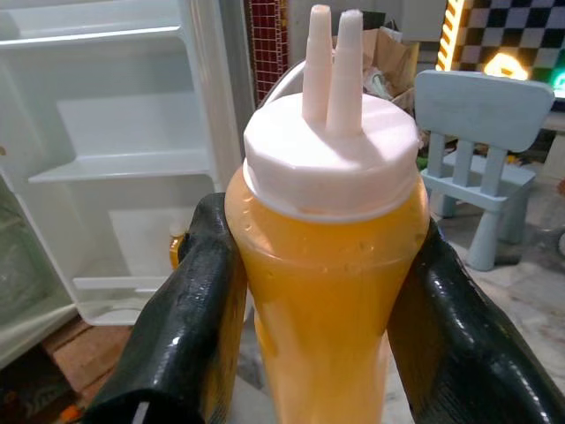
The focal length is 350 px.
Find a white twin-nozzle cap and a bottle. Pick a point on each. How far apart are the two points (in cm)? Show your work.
White twin-nozzle cap: pixel (332, 149), depth ≈ 6.2 cm
Bottle: pixel (328, 216), depth ≈ 6.2 cm
Offset across the image ≈ 1.2 cm
Depth offset = 6.2 − 6.2 = 0.0 cm
Straight-line distance = √(offset across the image² + depth offset²) = √(1.2² + 0.0²) = 1.2 cm
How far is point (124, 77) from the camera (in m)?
0.531
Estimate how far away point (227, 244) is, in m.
0.070
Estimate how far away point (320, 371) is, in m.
0.087
